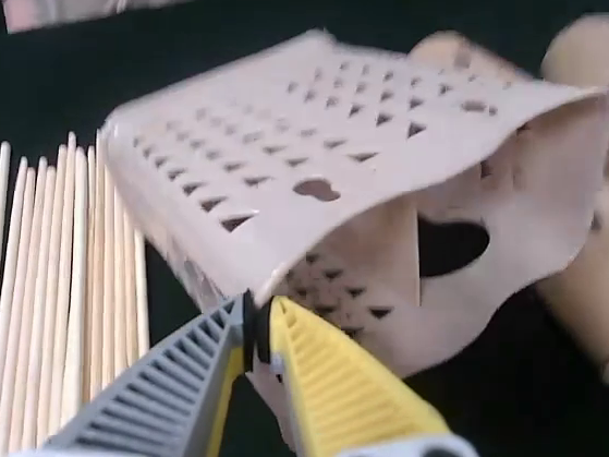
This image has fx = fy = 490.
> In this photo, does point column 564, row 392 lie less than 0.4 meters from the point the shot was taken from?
Yes
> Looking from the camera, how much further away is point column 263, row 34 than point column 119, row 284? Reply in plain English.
Point column 263, row 34 sits 0.132 meters further back.
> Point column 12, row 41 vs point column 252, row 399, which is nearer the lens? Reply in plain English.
Point column 252, row 399 is nearer the lens.
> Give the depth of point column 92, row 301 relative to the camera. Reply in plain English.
Point column 92, row 301 sits about 0.251 meters away.
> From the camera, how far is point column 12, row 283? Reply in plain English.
Around 0.254 meters.
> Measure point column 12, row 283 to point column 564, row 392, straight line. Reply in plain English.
I'd say 0.277 meters.
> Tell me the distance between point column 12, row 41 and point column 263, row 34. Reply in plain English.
Approximately 0.196 meters.
